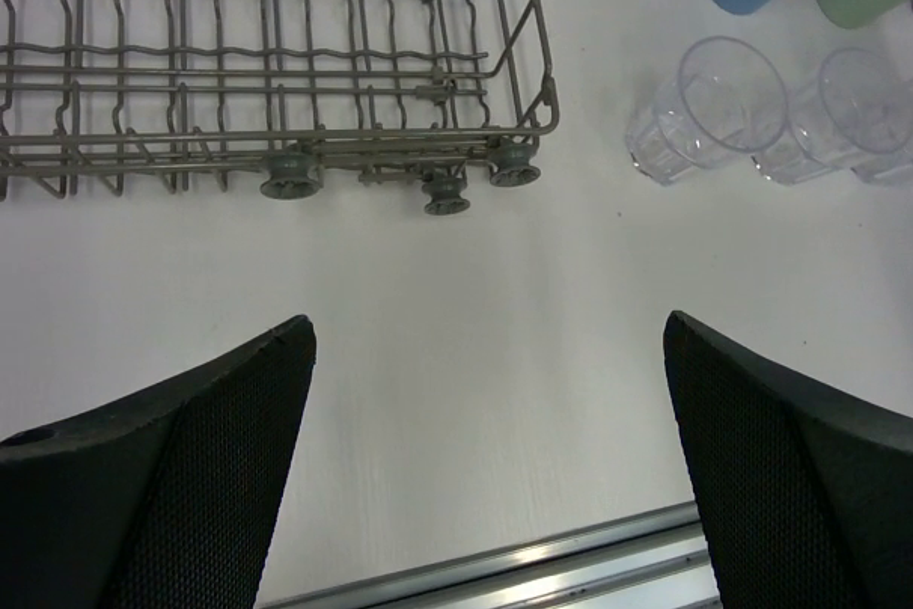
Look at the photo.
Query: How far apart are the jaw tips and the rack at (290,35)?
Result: Around 332 millimeters.
